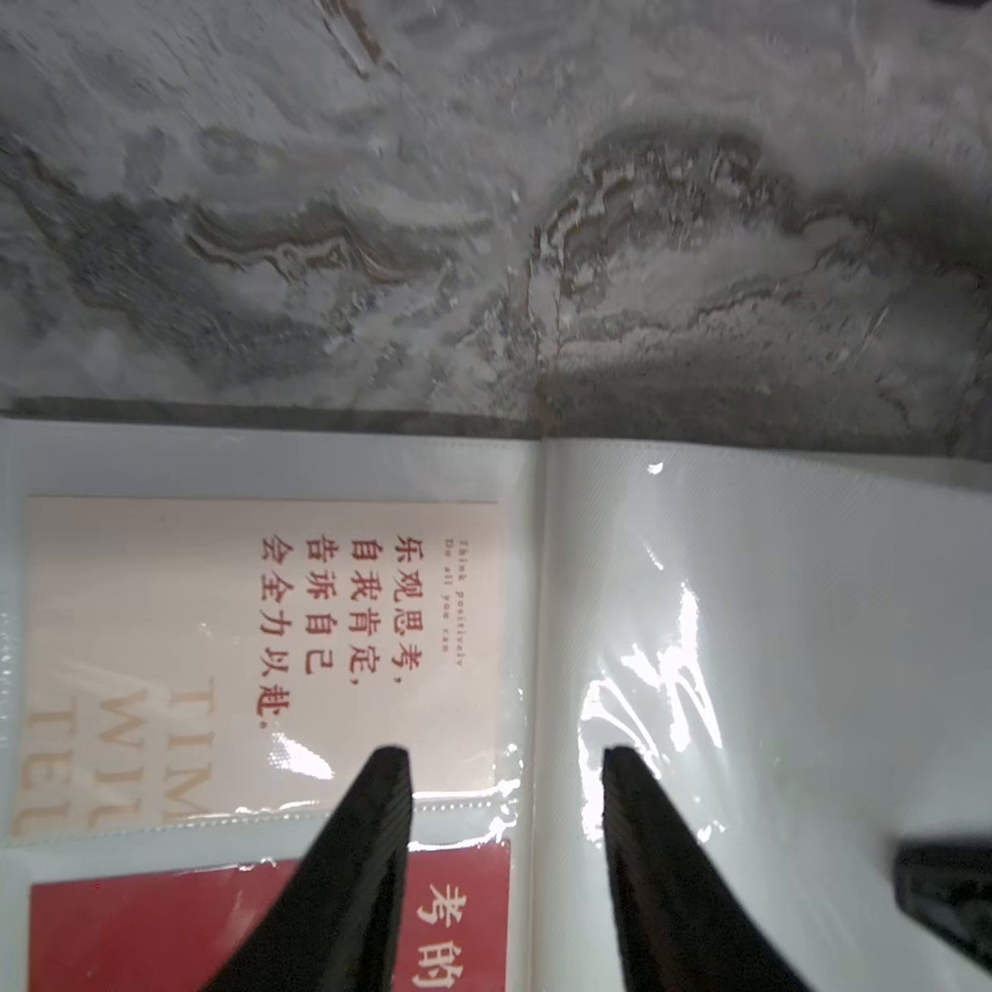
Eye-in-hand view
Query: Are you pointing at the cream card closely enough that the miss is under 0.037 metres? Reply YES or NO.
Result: NO.
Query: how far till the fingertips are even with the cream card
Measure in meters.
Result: 0.074 metres.
